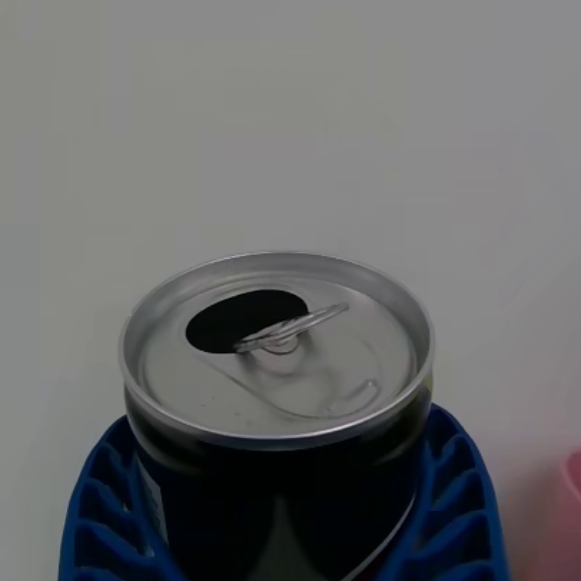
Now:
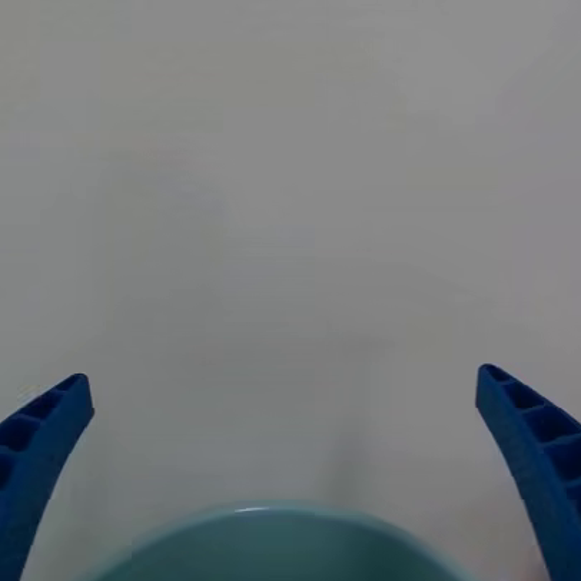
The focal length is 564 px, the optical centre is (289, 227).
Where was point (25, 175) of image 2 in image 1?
[259, 230]
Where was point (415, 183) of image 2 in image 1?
[430, 271]
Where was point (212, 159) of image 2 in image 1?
[341, 240]
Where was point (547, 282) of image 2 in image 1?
[490, 338]
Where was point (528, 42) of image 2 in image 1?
[490, 216]
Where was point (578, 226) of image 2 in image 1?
[508, 311]
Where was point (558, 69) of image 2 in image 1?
[503, 231]
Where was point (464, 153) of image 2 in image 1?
[455, 261]
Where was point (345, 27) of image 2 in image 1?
[410, 194]
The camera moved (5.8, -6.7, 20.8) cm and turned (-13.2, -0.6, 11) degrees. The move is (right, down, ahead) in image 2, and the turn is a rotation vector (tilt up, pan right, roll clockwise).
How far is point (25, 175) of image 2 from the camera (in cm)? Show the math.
In image 1: (259, 230)
Lens distortion: small
Corrected for the turn = (259, 230) rotated by (13.2, 0.6, -11) degrees = (253, 104)
Shift in x = 253 − 25 = 228 px
Pixels from centre = 253 − 289 = -36 px
Depth = (focal length × move right − pixels from centre × move ahead) ÷ shift = (564 × 5.8 − (-36) × 20.8) ÷ 228 = (3271.2 − (-748.8)) ÷ 228 = 4020 ÷ 228 = 17.6 cm
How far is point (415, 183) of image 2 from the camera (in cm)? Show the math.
In image 1: (430, 271)
Lens distortion: small
Corrected for the turn = (430, 271) rotated by (13.2, 0.6, -11) degrees = (432, 112)
Shift in y = 112 − 183 = -71 px
Pixels from centre = 112 − 227 = -115 px
Depth = (focal length × move down − pixels from centre × move ahead) ÷ shift = (564 × (-6.7) − (-115) × 20.8) ÷ (-71) = (-3778.8 − (-2392)) ÷ (-71) = -1386.8 ÷ (-71) = 19.5 cm
